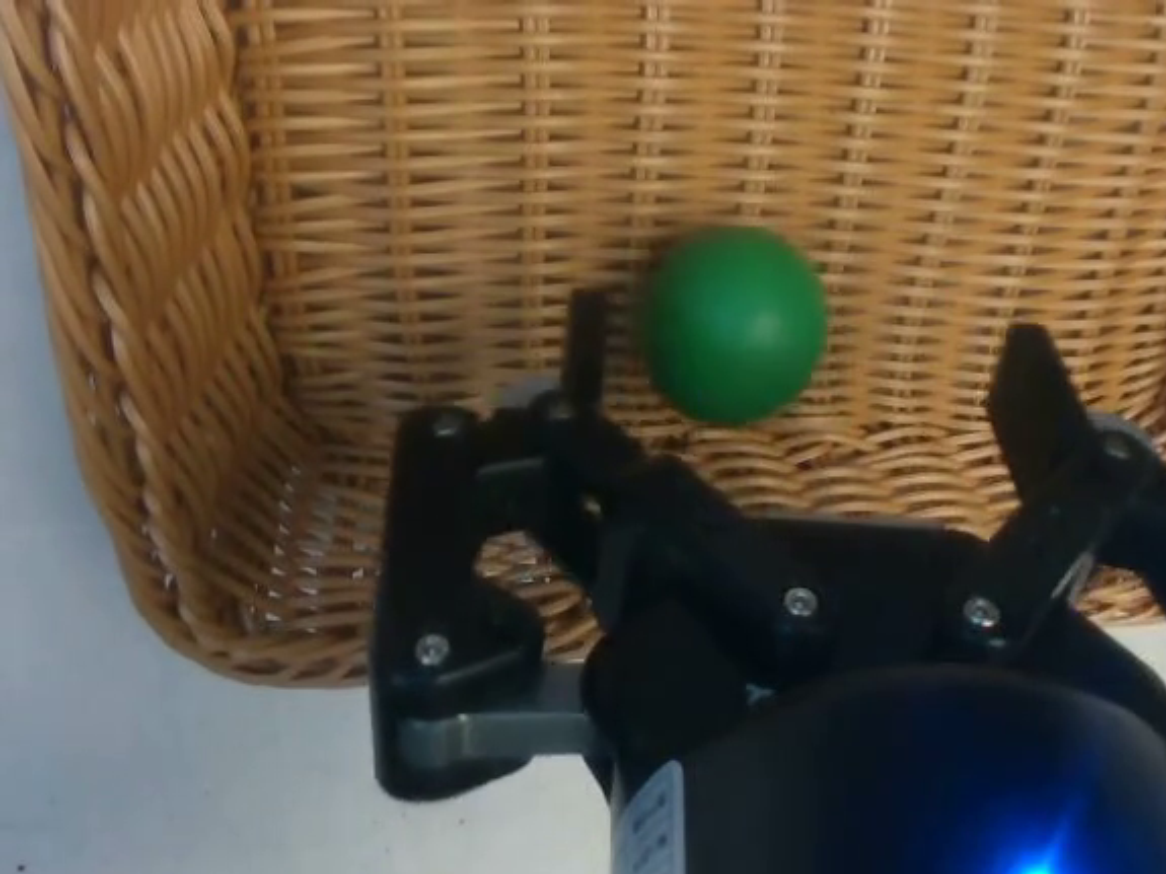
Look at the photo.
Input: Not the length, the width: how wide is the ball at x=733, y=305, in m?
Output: A gripper closing on the ball at x=733, y=305 needs an opening of about 0.04 m.
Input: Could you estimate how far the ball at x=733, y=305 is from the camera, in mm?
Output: The distance from the camera to the ball at x=733, y=305 is 271 mm.
